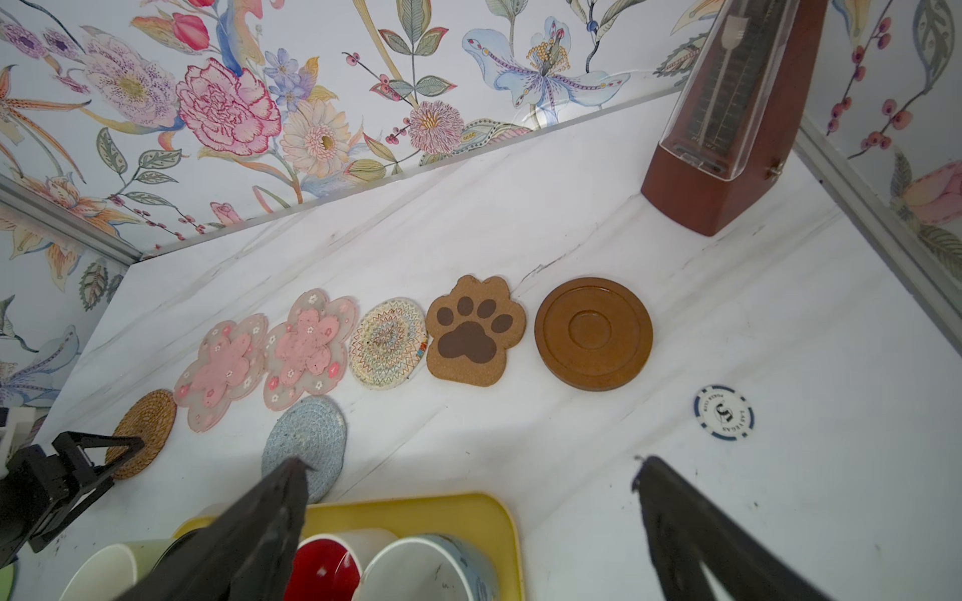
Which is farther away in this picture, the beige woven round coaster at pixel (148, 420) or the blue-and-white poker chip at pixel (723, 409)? The beige woven round coaster.
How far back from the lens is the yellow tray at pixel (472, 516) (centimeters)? 29.0cm.
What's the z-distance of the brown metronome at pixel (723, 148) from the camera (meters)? 0.296m.
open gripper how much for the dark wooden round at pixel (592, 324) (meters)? 0.108m.
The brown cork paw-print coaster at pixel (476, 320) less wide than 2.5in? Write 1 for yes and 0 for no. 0
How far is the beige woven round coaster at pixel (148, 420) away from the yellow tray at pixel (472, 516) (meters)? 0.483m.
